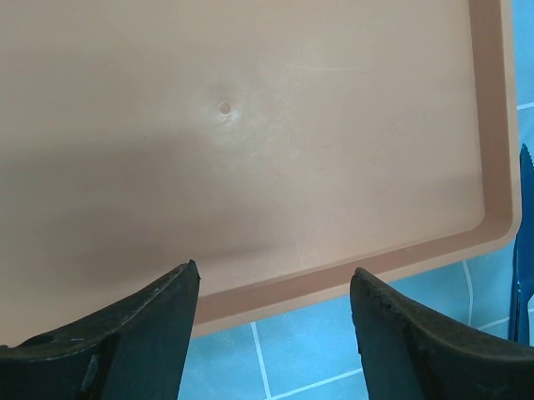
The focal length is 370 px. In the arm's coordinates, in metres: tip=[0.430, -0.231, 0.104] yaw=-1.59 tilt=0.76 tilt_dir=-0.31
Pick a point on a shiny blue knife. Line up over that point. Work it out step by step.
Shiny blue knife: pixel (526, 243)
Going straight down, the gripper lands at: (242, 243)
Error right in the picture ≈ 0.223 m
Error up in the picture ≈ -0.013 m
Picture right, in the arm's axes = (cos(yaw), sin(yaw)) = (cos(-1.59), sin(-1.59)) = (-0.019, -1.000)
Picture up, in the arm's axes = (-sin(yaw), cos(yaw)) = (1.000, -0.019)
Move = error right × picture right + error up × picture up = 0.223 × (-0.019, -1.000) + (-0.013) × (1.000, -0.019) = (-0.017, -0.223) m
Target = tip + move = (0.430, -0.231) + (-0.017, -0.223) = (0.413, -0.454) m
Length of the move = √((-0.017)² + (-0.223)²) = 0.224 m
Already lined up (within 0.02 m)? 0.224 ≥ 0.02, so no
